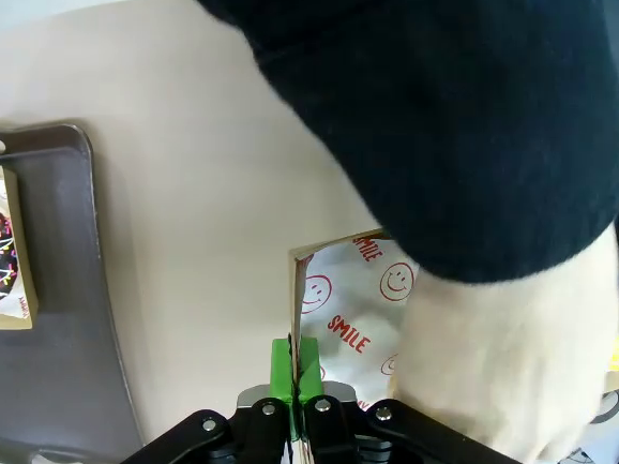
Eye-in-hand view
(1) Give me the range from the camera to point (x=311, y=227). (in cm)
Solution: 32.2
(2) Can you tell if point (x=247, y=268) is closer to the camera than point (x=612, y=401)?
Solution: Yes.
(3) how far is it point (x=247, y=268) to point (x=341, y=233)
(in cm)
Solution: 8.4
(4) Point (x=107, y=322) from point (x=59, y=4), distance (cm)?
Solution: 29.3
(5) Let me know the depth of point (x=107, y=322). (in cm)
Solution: 31.5
